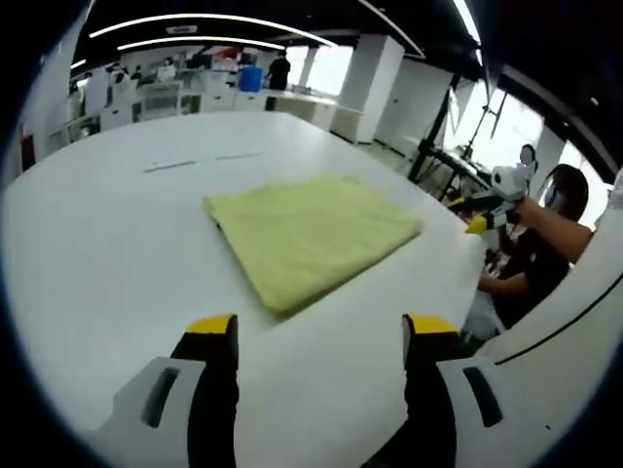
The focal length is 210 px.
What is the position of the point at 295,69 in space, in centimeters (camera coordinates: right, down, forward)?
(-73.6, -482.3, 483.5)

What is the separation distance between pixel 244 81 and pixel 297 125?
196.4cm

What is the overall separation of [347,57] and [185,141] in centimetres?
557.4

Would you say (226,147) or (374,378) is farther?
(226,147)

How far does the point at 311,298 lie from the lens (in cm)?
22.3

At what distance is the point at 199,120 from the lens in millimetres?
654

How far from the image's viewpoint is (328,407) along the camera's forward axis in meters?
0.134

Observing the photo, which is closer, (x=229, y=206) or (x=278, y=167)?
(x=229, y=206)

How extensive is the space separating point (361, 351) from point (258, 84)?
2826 mm

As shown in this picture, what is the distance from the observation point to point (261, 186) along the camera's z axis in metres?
0.370

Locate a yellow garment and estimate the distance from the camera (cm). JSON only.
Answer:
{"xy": [307, 236], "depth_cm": 29.7}

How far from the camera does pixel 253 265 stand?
0.234 m

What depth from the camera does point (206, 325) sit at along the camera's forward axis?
85 millimetres

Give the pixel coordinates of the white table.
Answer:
(107,262)

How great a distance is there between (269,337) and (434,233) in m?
0.403

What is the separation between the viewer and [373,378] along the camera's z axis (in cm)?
16.3

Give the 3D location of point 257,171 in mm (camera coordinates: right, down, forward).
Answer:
(-134, -126, 417)

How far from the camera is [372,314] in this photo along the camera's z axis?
22.6 cm

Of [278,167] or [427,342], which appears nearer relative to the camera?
[427,342]
